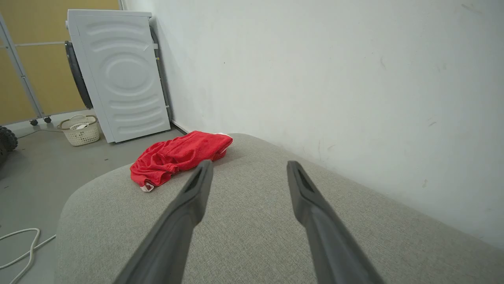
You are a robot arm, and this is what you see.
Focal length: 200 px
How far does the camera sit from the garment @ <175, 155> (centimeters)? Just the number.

42.1

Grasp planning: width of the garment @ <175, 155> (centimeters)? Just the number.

7.9

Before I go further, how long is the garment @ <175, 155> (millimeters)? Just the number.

220

